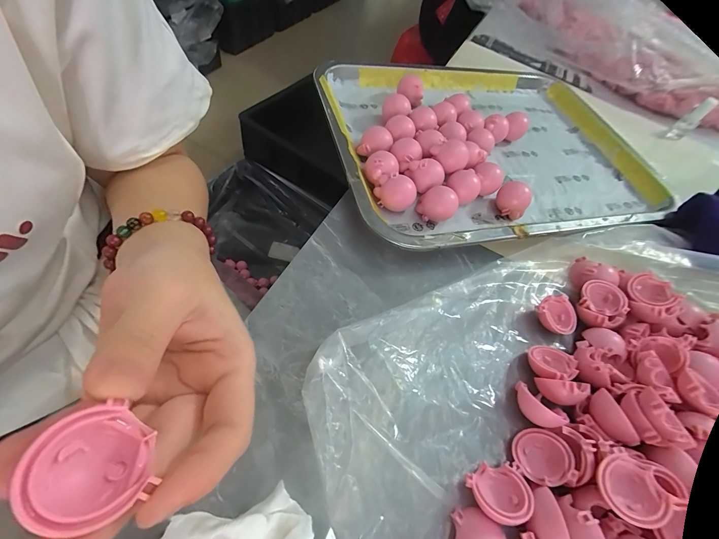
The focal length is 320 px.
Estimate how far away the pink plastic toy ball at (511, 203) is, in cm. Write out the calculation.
Endpoints: (513, 180), (513, 220)
Actual size ~ 3.7 cm
Apparent size = 220 - 180 = 40 px
Distance = focal length * actual size / apparent size = 320 * 3.7 / 40 = 29.6 cm
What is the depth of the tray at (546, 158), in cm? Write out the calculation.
Endpoints: (346, 177), (660, 177)
Actual size ~ 33.7 cm
Apparent size = 660 - 346 = 314 px
Distance = focal length * actual size / apparent size = 320 * 33.7 / 314 = 34.3 cm
